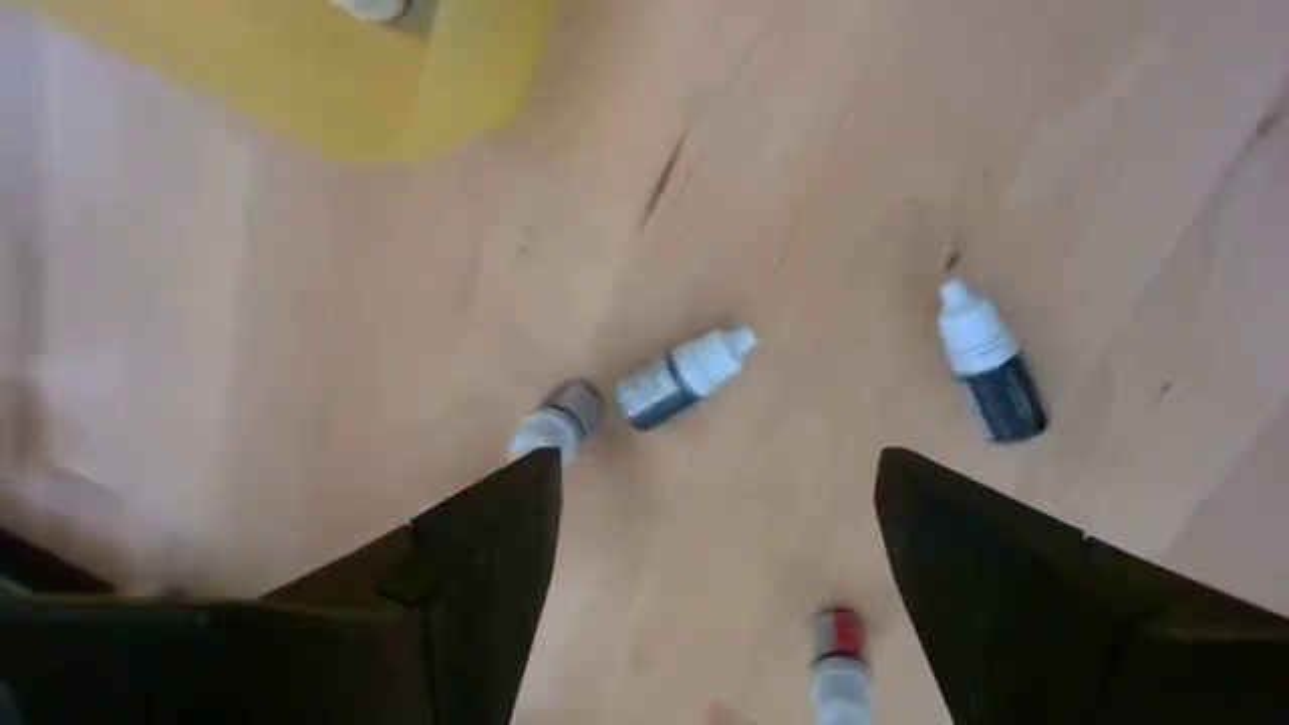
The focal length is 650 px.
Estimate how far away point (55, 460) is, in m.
0.307
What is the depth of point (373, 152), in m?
0.216
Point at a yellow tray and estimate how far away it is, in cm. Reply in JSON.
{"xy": [383, 91], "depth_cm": 21.3}
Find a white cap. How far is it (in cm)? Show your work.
Pixel: (977, 339)
Endpoints: (940, 286), (992, 367)
Size in the image = √((992 - 940)² + (367 - 286)²) = 96 px
True size ≈ 2.6 cm
Depth = focal length × true size / size in the image = 650 × 2.6 / 96 = 17.6 cm
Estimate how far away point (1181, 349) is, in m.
0.180
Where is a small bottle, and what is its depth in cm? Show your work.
Pixel: (699, 365)
Endpoints: (623, 410), (755, 337)
Size in the image = √((755 - 623)² + (410 - 337)²) = 151 px
True size ≈ 4.7 cm
Depth = focal length × true size / size in the image = 650 × 4.7 / 151 = 20.2 cm
